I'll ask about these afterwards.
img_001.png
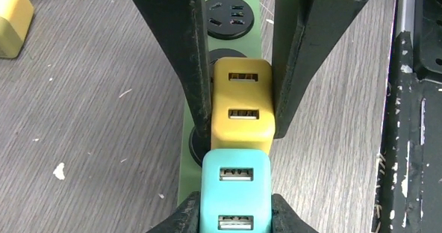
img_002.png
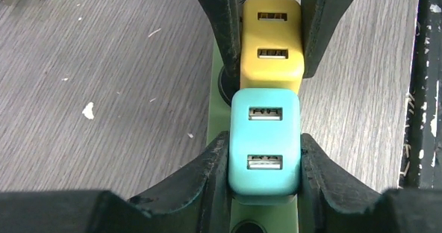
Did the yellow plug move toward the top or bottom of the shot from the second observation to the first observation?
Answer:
bottom
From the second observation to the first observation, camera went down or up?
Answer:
up
